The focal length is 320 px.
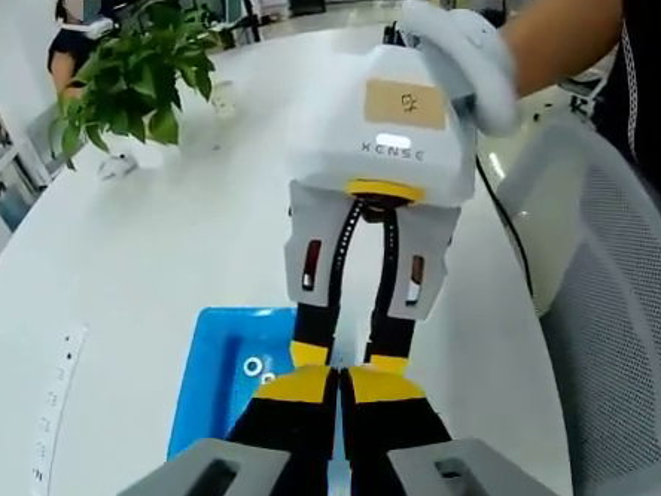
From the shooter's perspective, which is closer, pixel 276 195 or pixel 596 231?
pixel 596 231

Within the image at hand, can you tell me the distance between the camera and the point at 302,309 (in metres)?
0.17

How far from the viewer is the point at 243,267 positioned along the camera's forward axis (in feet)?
1.25

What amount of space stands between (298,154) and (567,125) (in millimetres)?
354

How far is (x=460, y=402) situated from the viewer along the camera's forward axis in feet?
0.79

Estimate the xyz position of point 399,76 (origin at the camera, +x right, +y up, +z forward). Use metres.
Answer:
(0.022, 0.055, 0.089)

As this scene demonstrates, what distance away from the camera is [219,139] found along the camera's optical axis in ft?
2.07

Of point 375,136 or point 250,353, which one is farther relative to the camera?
point 250,353

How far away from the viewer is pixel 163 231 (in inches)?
17.83

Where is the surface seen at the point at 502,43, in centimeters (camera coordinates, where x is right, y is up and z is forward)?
(6.0, 6.9, 8.0)

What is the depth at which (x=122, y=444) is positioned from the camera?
23.6cm

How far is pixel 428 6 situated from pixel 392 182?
0.07 meters

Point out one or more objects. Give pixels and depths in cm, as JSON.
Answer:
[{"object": "tan label", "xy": [405, 106], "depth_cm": 8.8}]

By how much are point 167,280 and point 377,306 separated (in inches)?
13.00

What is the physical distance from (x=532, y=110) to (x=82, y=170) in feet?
8.85

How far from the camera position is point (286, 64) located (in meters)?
0.96

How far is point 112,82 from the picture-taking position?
39.4 cm

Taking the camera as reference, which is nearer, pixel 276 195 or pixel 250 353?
pixel 250 353
